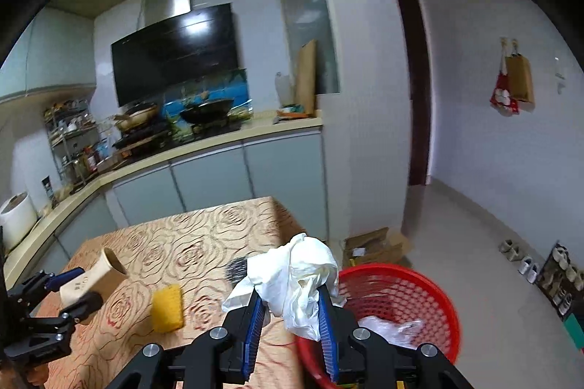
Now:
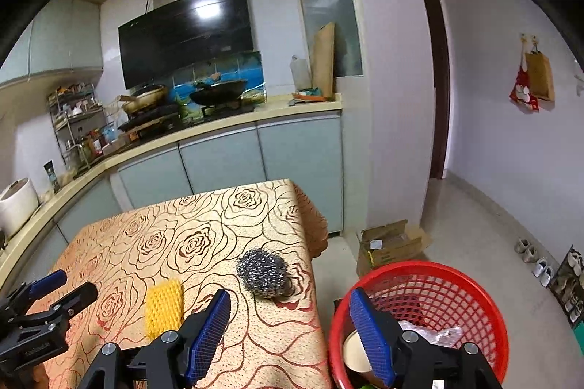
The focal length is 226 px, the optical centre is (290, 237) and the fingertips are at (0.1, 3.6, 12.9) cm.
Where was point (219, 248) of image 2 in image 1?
[211, 258]
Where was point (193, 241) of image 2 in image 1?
[189, 253]
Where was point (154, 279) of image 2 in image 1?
[157, 285]
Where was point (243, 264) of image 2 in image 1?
[229, 270]
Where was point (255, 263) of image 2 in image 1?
[239, 269]
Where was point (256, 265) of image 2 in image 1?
[240, 270]
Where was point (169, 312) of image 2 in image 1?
[172, 310]
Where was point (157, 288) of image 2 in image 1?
[161, 292]
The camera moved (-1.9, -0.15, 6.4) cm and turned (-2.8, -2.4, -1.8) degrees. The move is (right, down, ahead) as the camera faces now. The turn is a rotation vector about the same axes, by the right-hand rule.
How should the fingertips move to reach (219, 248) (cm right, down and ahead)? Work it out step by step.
In image 1: (211, 258)
Lens distortion: small
Without the rotation = (211, 258) rotated by (2.8, 2.4, 1.8) degrees = (221, 244)
Parallax in y = 244 - 248 = -4 px, too small to triangulate
Depth ≈ 31.2 cm
Right of the camera ≈ -10.2 cm
Down from the camera ≈ 1.6 cm
From the fingertips = (right, down, depth) - fingertips = (-10.2, 1.6, 31.2) - (0.1, 3.6, 12.9) = (-10.3, -2.0, 18.3) cm
If I closed now, would that point be between the fingertips? no
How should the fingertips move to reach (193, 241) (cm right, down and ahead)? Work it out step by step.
In image 1: (189, 253)
Lens distortion: small
Without the rotation = (189, 253) rotated by (2.8, 2.4, 1.8) degrees = (200, 239)
Parallax in x = 200 - 193 = 7 px, too small to triangulate
Depth ≈ 33.1 cm
Right of the camera ≈ -15.1 cm
Down from the camera ≈ 0.7 cm
From the fingertips = (right, down, depth) - fingertips = (-15.1, 0.7, 33.1) - (0.1, 3.6, 12.9) = (-15.2, -2.9, 20.2) cm
If I closed now, would that point be between the fingertips? no
